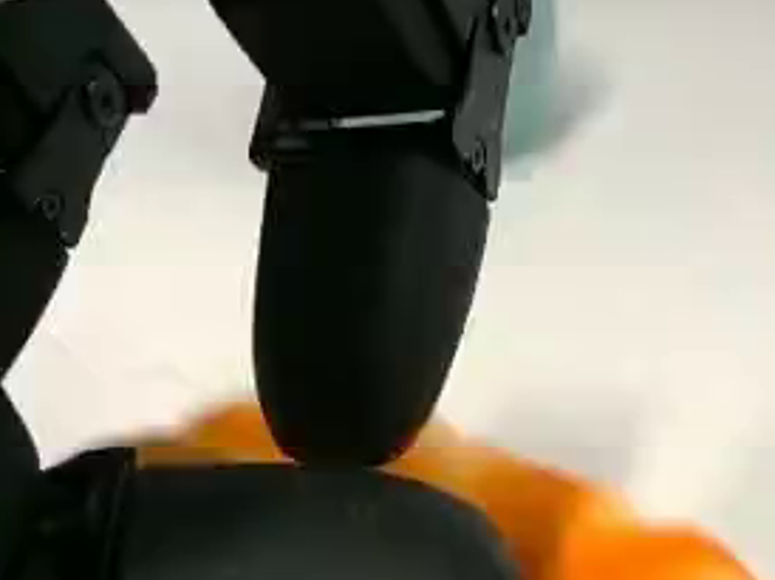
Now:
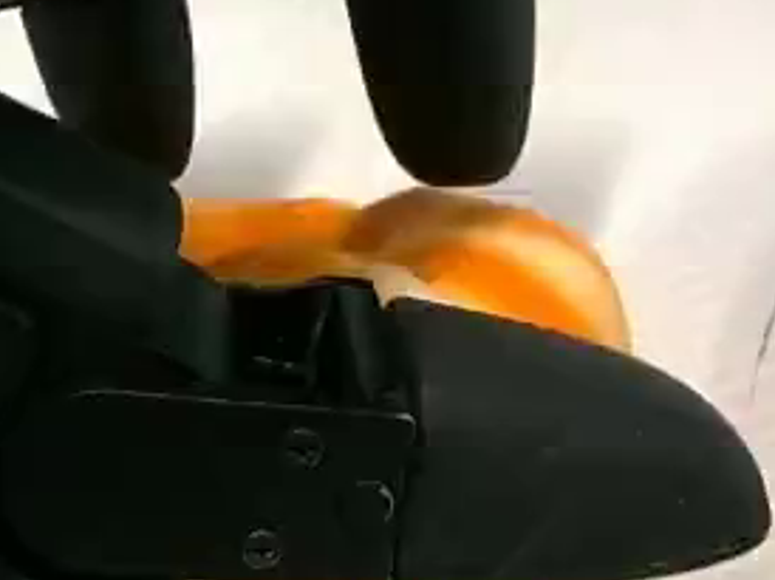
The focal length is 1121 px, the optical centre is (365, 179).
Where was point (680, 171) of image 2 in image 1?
[731, 441]
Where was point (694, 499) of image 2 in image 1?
on the gripper
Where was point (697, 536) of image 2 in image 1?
on the gripper
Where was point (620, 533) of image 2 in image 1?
on the gripper
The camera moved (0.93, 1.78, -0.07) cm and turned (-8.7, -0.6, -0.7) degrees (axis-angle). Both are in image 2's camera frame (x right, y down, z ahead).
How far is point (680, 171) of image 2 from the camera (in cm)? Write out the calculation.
Match in image 1: (731, 441)
Lens distortion: small
Without the rotation = (731, 441) rotated by (8.7, 0.6, 0.7) degrees = (733, 271)
Shift in y = 271 - 171 = 100 px
Pixels from centre = 271 - 179 = 92 px
Depth = (focal length × move down - pixels from centre × move ahead) / shift = (1121 × 1.78 - 92 × (-0.07)) / 100 = (1995.38 - (-6.44)) / 100 = 2001.82 / 100 = 20.0 cm
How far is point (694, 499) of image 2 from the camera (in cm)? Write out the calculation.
Match in image 1: it moves with the camera, so can't triangulate
Depth by eye ≈ 9.7 cm
